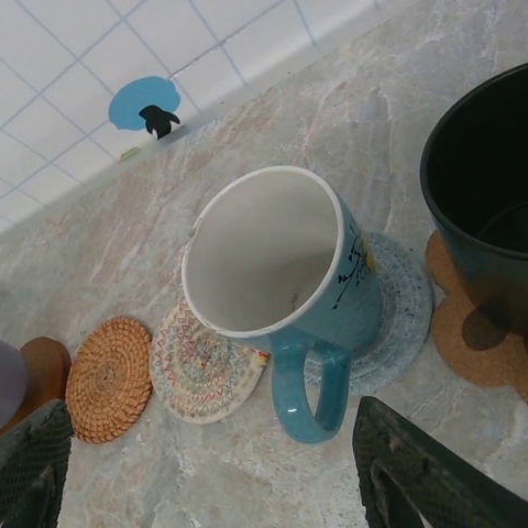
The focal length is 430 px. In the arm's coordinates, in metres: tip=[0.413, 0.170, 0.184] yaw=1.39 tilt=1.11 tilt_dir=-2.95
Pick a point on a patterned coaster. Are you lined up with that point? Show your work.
Patterned coaster: at (201, 365)
Spot straight below the gripper: (414, 473)
Error right in the image ≈ -0.127 m
Error up in the image ≈ 0.077 m
Image right, in the arm's axes = (cos(yaw), sin(yaw)) = (cos(1.39), sin(1.39)) = (0.180, 0.984)
Image up, in the arm's axes = (-sin(yaw), cos(yaw)) = (-0.984, 0.180)
Move = error right · image right + error up · image up = -0.127 · (0.180, 0.984) + 0.077 · (-0.984, 0.180) = (-0.099, -0.111) m
Goal = tip + move = (0.413, 0.170) + (-0.099, -0.111) = (0.314, 0.059) m
Length of the move = √((-0.099)² + (-0.111)²) = 0.149 m
Lined up (within 0.02 m)? 0.149 ≥ 0.02, so no
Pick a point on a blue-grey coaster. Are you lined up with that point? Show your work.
Blue-grey coaster: at (397, 319)
Spot straight below the gripper: (414, 473)
Error right in the image ≈ 0.010 m (as if seen from straight overhead; perspective puts the point's pixel left of the landing spot)
Error up in the image ≈ 0.078 m
Image right, in the arm's axes = (cos(yaw), sin(yaw)) = (cos(1.39), sin(1.39)) = (0.180, 0.984)
Image up, in the arm's axes = (-sin(yaw), cos(yaw)) = (-0.984, 0.180)
Move = error right · image right + error up · image up = 0.010 · (0.180, 0.984) + 0.078 · (-0.984, 0.180) = (-0.075, 0.024) m
Goal = tip + move = (0.413, 0.170) + (-0.075, 0.024) = (0.338, 0.194) m
Length of the move = √((-0.075)² + 0.024²) = 0.079 m
Lined up (within 0.02 m)? 0.079 ≥ 0.02, so no
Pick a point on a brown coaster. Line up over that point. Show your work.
Brown coaster: at (47, 373)
Spot straight below the gripper: (414, 473)
Error right in the image ≈ -0.307 m
Error up in the image ≈ 0.100 m
Image right, in the arm's axes = (cos(yaw), sin(yaw)) = (cos(1.39), sin(1.39)) = (0.180, 0.984)
Image up, in the arm's axes = (-sin(yaw), cos(yaw)) = (-0.984, 0.180)
Move = error right · image right + error up · image up = -0.307 · (0.180, 0.984) + 0.100 · (-0.984, 0.180) = (-0.154, -0.284) m
Goal = tip + move = (0.413, 0.170) + (-0.154, -0.284) = (0.259, -0.114) m
Length of the move = √((-0.154)² + (-0.284)²) = 0.323 m
Already lined up (within 0.02 m)? 0.323 ≥ 0.02, so no
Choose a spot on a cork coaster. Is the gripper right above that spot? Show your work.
Cork coaster: at (474, 336)
Spot straight below the gripper: (414, 473)
Error right in the image ≈ 0.045 m
Error up in the image ≈ 0.060 m
Image right, in the arm's axes = (cos(yaw), sin(yaw)) = (cos(1.39), sin(1.39)) = (0.180, 0.984)
Image up, in the arm's axes = (-sin(yaw), cos(yaw)) = (-0.984, 0.180)
Move = error right · image right + error up · image up = 0.045 · (0.180, 0.984) + 0.060 · (-0.984, 0.180) = (-0.051, 0.055) m
Goal = tip + move = (0.413, 0.170) + (-0.051, 0.055) = (0.362, 0.225) m
Length of the move = √((-0.051)² + 0.055²) = 0.075 m
Lined up (within 0.02 m)? 0.075 ≥ 0.02, so no
